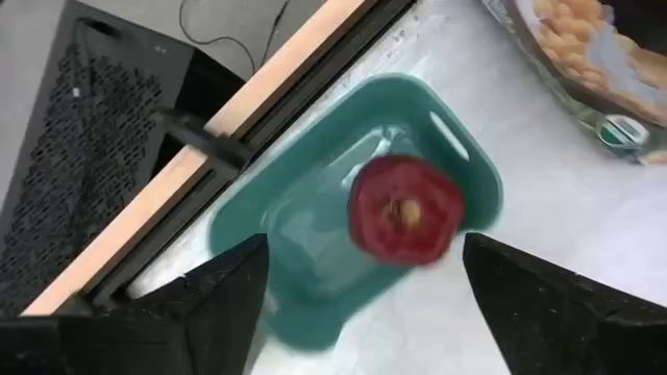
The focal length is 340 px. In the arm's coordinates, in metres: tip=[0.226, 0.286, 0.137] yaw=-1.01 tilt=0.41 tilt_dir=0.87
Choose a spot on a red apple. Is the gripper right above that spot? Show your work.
Red apple: at (406, 199)
Going straight down, the gripper lands at: (373, 234)
Offset right in the image: about 0.016 m
Offset up in the image: about 0.016 m
Image right, in the arm's axes = (cos(yaw), sin(yaw)) = (cos(-1.01), sin(-1.01)) = (0.532, -0.847)
Image up, in the arm's axes = (-sin(yaw), cos(yaw)) = (0.847, 0.532)
Move = offset right * image right + offset up * image up = 0.016 * (0.532, -0.847) + 0.016 * (0.847, 0.532) = (0.022, -0.005) m
New position = tip + move = (0.226, 0.286) + (0.022, -0.005) = (0.248, 0.281) m
Length of the move = sqrt(0.022^2 + (-0.005)^2) = 0.023 m
Lined up (within 0.02 m)? 0.023 >= 0.02, so no
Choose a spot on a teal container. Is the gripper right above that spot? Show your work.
Teal container: at (390, 119)
Going straight down, the gripper lands at: (373, 234)
Offset right in the image: about 0.010 m
Offset up in the image: about 0.068 m
Image right, in the arm's axes = (cos(yaw), sin(yaw)) = (cos(-1.01), sin(-1.01)) = (0.532, -0.847)
Image up, in the arm's axes = (-sin(yaw), cos(yaw)) = (0.847, 0.532)
Move = offset right * image right + offset up * image up = 0.010 * (0.532, -0.847) + 0.068 * (0.847, 0.532) = (0.063, 0.028) m
New position = tip + move = (0.226, 0.286) + (0.063, 0.028) = (0.289, 0.314) m
Length of the move = sqrt(0.063^2 + 0.028^2) = 0.069 m
Lined up (within 0.02 m)? 0.069 >= 0.02, so no
